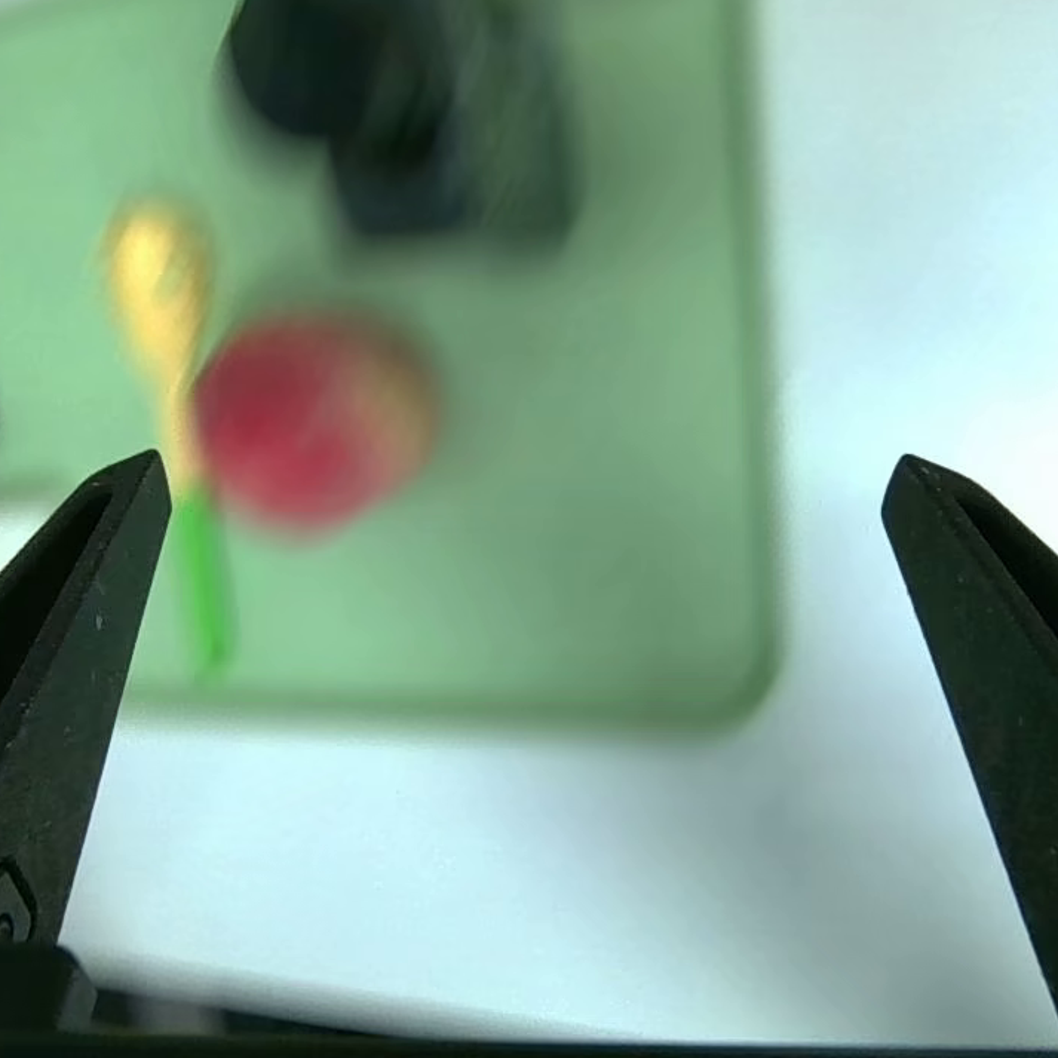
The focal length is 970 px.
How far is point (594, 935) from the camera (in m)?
0.360
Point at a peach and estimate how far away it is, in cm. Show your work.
Location: (316, 402)
Endpoints: (282, 315), (351, 521)
Size in the image = √((351 - 282)² + (521 - 315)²) = 217 px
Physical size ≈ 6.3 cm
Distance = focal length × physical size / size in the image = 970 × 6.3 / 217 = 28.2 cm
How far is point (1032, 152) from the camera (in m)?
0.257
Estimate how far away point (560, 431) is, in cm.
31.8
